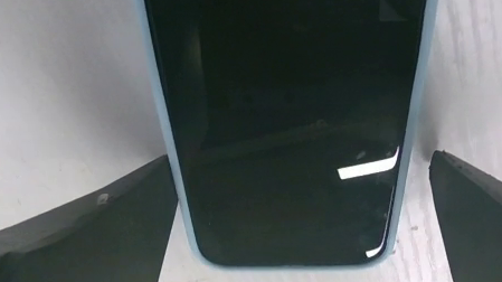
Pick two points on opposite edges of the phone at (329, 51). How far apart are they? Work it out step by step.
Physical span ≈ 7.5 cm
Edges: (150, 51), (427, 51)
Span in pixels = 427 − 150 = 277 px
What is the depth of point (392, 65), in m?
0.120
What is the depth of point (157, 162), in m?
0.132
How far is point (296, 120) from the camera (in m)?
0.129
